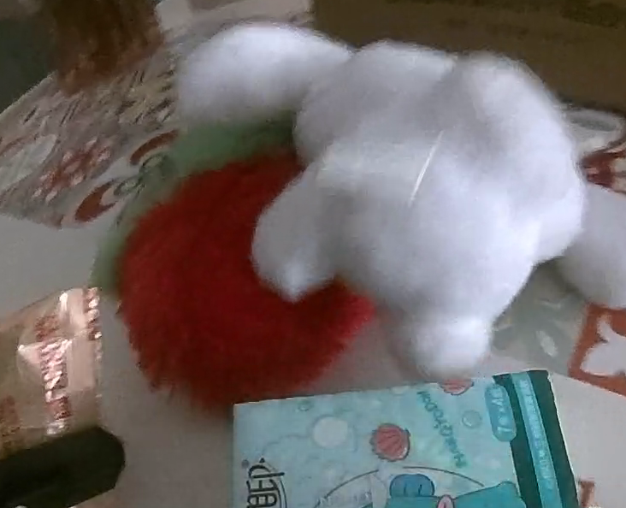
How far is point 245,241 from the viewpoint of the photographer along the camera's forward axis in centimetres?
13.5

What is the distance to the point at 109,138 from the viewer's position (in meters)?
0.350

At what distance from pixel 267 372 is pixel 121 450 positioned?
0.154 feet

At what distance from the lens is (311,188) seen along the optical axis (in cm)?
11.1

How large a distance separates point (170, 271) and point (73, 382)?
3.9cm

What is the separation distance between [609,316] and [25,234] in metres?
0.310

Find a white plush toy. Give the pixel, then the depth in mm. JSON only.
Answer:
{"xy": [429, 193], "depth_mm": 99}

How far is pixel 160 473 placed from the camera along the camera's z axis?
0.494ft

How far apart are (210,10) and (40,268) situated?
410 mm

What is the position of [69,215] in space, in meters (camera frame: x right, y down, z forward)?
(-0.142, -0.029, 0.286)

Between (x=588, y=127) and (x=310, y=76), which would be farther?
(x=588, y=127)

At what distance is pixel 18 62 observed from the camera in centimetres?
78.4

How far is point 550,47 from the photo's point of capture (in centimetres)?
22.8

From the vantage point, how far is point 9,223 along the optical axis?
1.028 feet

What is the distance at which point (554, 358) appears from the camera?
143mm

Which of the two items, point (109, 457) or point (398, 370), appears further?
point (398, 370)

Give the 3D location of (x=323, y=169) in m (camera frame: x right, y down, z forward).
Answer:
(0.002, -0.018, 0.109)

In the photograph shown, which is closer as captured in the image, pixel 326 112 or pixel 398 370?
pixel 326 112
